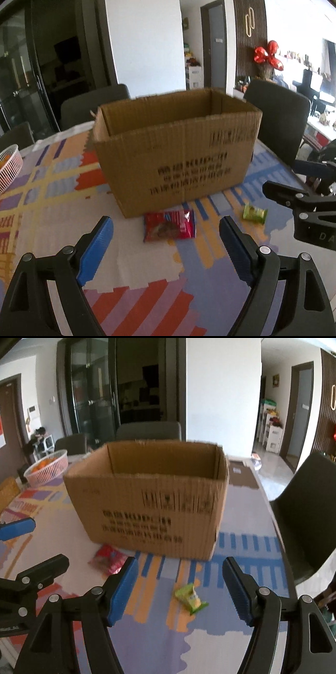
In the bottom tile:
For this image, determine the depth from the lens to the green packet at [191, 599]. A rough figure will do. about 19 centimeters
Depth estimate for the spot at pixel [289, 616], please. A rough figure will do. about 5 centimeters
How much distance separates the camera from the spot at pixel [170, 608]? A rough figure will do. about 19 centimeters
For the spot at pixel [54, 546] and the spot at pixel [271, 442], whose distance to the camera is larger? the spot at pixel [271, 442]
